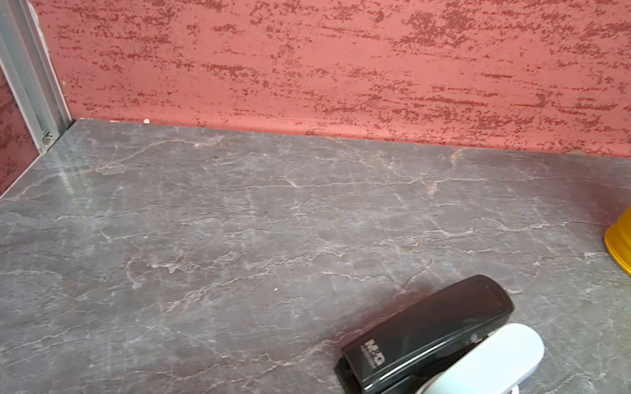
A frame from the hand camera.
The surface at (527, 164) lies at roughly 16.5in from the camera.
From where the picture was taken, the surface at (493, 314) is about 7.5in away.
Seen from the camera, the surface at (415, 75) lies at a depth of 16.9in.
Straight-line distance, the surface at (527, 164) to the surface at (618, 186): 3.6in.
